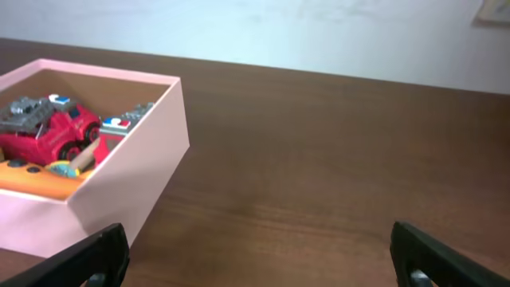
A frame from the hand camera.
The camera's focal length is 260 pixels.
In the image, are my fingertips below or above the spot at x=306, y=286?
above

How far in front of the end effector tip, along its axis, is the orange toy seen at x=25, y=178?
11.6 centimetres

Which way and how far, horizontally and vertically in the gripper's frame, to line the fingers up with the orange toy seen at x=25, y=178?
19.8 centimetres to the left / 4.9 centimetres down

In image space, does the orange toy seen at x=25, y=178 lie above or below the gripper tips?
above

